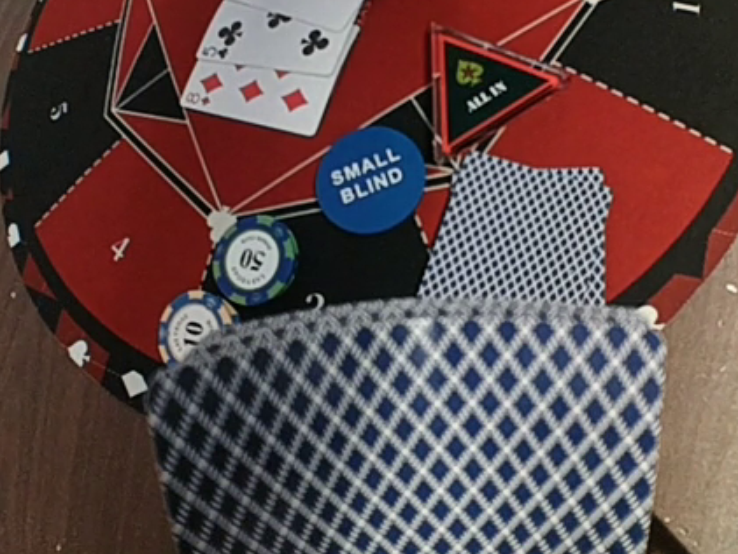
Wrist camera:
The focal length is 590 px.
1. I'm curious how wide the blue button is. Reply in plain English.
Approximately 4.7 cm.
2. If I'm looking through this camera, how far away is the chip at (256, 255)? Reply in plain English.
Its depth is about 24.6 cm.
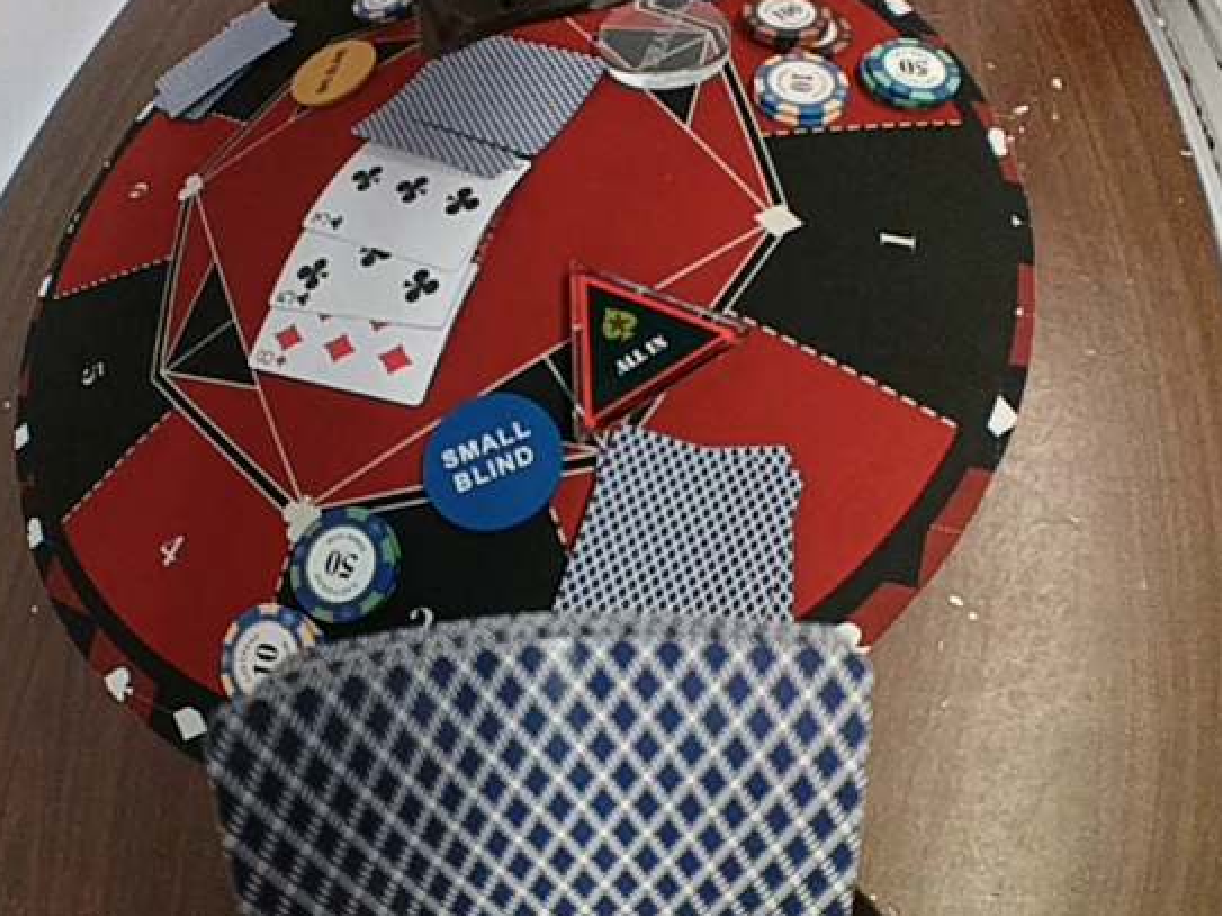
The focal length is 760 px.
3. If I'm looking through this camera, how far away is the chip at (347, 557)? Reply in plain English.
Its depth is about 24.6 cm.
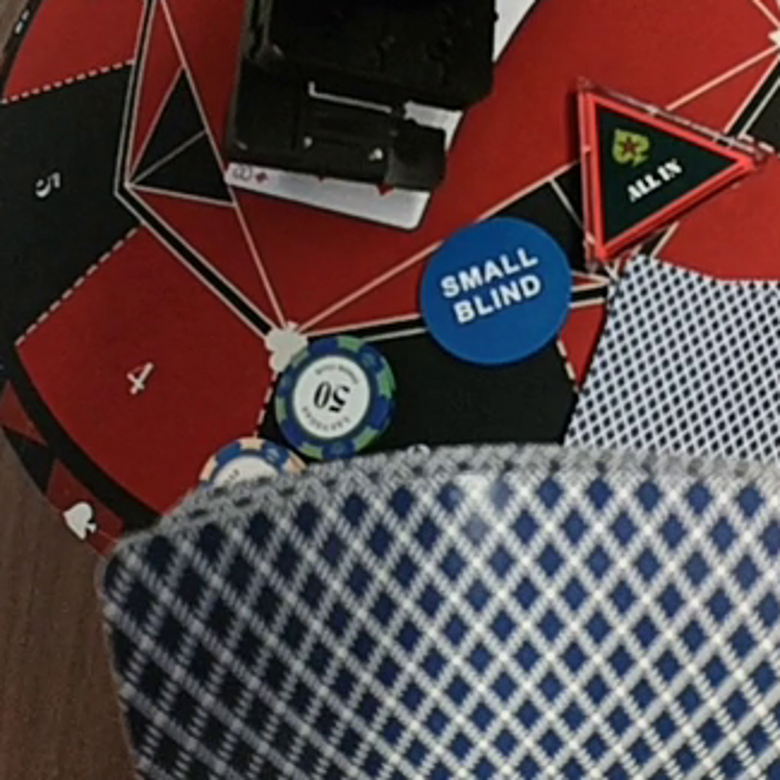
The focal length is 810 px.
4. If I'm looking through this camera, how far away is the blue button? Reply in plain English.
Its depth is about 25.2 cm.
